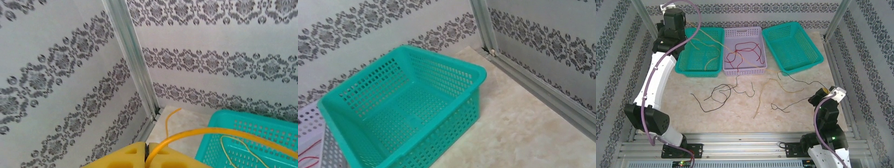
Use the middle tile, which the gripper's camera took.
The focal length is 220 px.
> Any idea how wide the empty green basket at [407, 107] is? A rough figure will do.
27 centimetres
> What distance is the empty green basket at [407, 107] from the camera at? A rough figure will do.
55 centimetres
